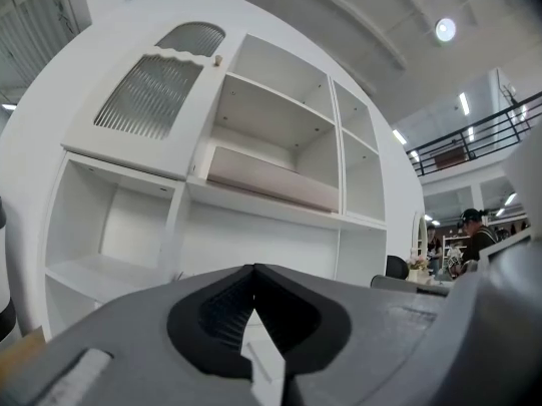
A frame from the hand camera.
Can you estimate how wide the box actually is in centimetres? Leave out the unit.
6.5

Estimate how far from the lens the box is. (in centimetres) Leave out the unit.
29.8

